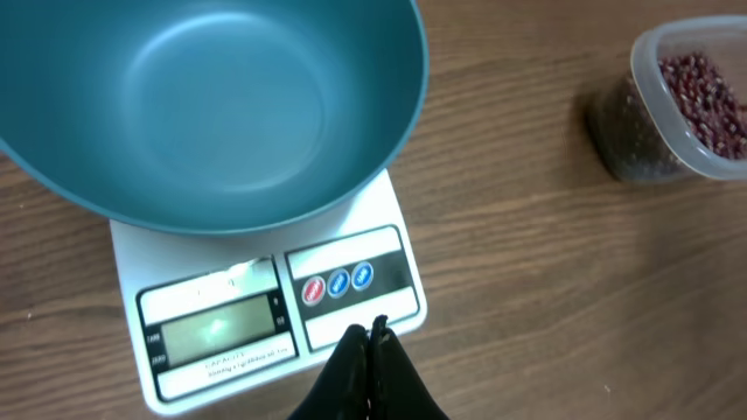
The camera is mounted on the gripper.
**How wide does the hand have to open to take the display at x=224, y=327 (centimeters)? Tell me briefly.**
Roughly 2 cm.

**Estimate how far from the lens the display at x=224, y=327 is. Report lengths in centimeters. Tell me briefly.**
Close to 19 cm.

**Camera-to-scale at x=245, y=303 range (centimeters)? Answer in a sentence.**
The camera is 20 cm from the scale at x=245, y=303.

